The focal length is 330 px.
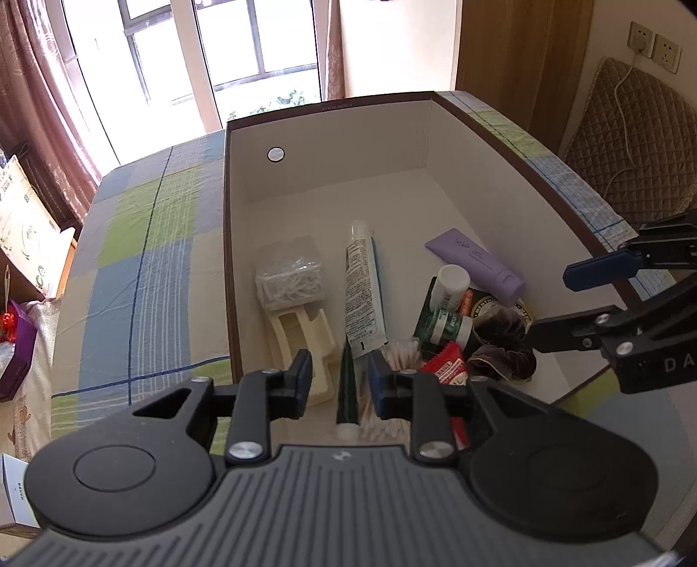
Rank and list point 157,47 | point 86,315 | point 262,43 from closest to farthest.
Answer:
point 86,315 < point 157,47 < point 262,43

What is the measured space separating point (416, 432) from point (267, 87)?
2.581m

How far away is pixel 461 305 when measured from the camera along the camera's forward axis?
286mm

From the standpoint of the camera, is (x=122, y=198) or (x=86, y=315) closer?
(x=86, y=315)

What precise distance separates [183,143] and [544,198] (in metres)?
0.580

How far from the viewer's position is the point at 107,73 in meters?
1.101

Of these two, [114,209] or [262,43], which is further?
[262,43]

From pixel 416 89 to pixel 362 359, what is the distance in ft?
2.626

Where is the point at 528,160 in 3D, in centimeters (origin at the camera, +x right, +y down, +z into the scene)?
(30.0, -19.0, 43.6)

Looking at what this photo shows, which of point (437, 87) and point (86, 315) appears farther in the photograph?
point (437, 87)

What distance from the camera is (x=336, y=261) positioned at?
324 millimetres

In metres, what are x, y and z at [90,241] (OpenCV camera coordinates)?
(-0.371, -0.055, 0.372)

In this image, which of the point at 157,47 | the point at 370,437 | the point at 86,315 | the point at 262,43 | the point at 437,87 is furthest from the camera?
the point at 262,43

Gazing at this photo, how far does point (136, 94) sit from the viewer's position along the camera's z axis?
126.6cm

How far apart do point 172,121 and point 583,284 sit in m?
1.921

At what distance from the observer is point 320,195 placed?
387 millimetres

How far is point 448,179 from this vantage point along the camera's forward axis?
366mm

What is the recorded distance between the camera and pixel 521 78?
2.042 feet

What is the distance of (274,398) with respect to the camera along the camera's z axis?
95 millimetres

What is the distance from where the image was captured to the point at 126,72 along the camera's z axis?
1148 mm

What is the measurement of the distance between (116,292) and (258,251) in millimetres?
184

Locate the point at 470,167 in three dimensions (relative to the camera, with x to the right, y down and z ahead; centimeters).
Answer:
(13.6, -11.8, 31.2)

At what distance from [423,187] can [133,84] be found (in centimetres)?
171.8
